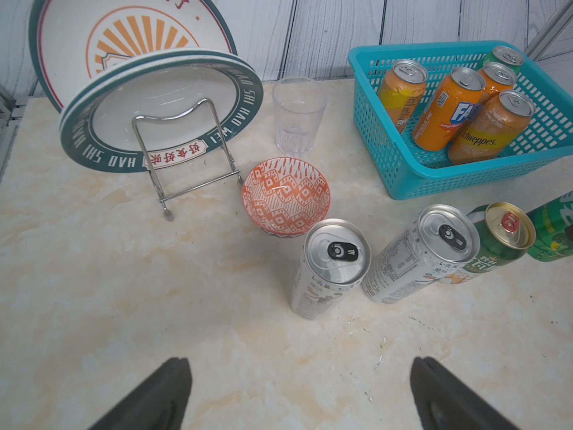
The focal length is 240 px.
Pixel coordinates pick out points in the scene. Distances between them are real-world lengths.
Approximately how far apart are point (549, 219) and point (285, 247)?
1.051ft

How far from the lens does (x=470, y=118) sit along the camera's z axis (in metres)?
0.38

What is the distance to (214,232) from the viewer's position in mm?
338

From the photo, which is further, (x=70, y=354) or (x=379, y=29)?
(x=379, y=29)

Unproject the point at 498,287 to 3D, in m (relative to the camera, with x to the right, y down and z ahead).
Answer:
(0.304, 0.097, 0.331)

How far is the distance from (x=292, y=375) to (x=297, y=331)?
0.143 feet

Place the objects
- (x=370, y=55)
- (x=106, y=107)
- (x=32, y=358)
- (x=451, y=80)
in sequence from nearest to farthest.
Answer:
1. (x=106, y=107)
2. (x=32, y=358)
3. (x=451, y=80)
4. (x=370, y=55)

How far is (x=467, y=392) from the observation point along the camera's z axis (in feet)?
0.23

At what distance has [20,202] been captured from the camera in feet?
1.11

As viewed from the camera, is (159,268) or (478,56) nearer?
(159,268)

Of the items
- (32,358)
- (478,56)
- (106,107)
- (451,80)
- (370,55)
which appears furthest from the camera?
(478,56)

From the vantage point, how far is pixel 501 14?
53.1cm

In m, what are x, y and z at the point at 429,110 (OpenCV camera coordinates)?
(0.238, -0.162, 0.401)

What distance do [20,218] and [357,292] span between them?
45.3cm

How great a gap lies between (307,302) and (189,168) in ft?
0.91

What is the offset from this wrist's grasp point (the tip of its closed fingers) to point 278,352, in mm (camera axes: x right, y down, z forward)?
(-13, 94, 179)

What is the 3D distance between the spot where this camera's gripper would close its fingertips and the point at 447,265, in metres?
0.17

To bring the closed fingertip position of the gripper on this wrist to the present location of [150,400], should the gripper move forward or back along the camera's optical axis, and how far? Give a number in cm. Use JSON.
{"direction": "back", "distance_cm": 2.5}

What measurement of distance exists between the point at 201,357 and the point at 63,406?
13.3 cm

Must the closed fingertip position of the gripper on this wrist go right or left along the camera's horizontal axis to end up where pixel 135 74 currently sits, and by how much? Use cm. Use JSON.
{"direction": "left", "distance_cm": 10.6}

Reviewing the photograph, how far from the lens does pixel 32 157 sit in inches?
14.68

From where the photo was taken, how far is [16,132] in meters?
0.39

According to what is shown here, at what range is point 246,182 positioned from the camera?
32.0 centimetres

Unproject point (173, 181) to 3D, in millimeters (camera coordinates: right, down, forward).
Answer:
(-171, -46, 373)

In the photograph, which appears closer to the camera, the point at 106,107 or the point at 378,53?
the point at 106,107

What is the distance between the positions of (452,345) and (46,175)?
597mm

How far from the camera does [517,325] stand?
0.31m
